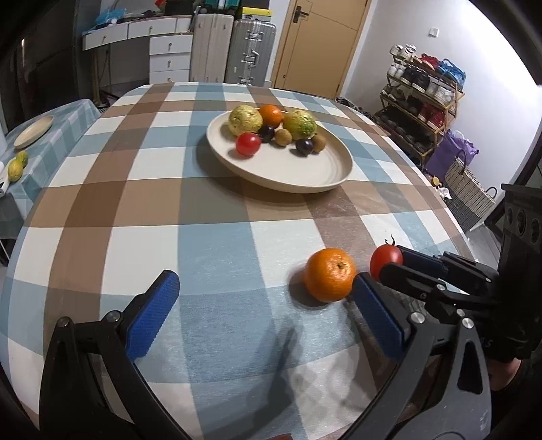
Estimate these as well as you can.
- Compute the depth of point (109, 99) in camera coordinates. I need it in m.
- 1.51 m
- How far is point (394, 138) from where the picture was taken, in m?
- 1.64 m
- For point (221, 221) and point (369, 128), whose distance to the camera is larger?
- point (369, 128)
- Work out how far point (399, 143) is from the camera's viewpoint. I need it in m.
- 1.62 m
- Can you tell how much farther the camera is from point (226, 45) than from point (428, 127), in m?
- 0.21 m
